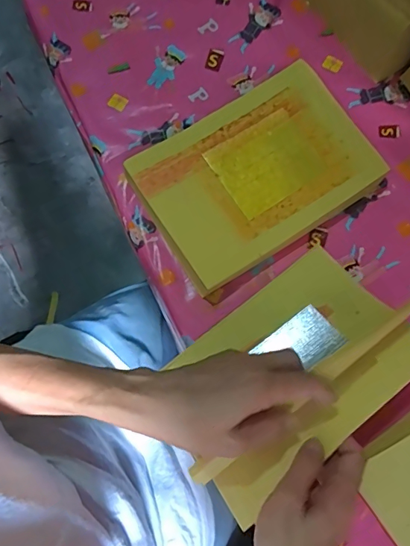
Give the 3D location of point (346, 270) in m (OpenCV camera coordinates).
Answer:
(0.147, -0.003, 0.443)

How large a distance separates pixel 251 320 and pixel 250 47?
1.064ft

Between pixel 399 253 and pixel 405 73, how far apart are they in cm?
21.3

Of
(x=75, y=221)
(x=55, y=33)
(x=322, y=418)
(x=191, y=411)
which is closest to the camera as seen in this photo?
(x=191, y=411)

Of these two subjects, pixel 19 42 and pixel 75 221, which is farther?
pixel 19 42

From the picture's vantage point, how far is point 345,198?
44.0 centimetres

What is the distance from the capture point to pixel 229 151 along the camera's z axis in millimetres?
450

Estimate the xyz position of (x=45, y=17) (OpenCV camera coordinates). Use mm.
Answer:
(-188, -302, 503)

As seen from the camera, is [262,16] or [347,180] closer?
[347,180]

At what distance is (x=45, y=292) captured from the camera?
1216 millimetres

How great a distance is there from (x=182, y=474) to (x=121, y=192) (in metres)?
0.358

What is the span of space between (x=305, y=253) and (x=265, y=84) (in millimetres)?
190

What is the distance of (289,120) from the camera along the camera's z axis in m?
0.459

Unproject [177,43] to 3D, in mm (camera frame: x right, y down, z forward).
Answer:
(-32, -271, 505)

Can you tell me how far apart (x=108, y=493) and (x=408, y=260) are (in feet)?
1.282

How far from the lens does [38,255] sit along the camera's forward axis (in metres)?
1.219

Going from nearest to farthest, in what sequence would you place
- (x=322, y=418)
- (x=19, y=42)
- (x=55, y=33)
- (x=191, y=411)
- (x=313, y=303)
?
(x=191, y=411) → (x=322, y=418) → (x=313, y=303) → (x=55, y=33) → (x=19, y=42)

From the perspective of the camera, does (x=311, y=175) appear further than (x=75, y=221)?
No

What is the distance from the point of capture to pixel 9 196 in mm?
1251

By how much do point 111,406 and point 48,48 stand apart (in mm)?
433

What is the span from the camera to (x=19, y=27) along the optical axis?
1.365m

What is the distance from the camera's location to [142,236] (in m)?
0.452

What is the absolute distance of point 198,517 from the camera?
520mm
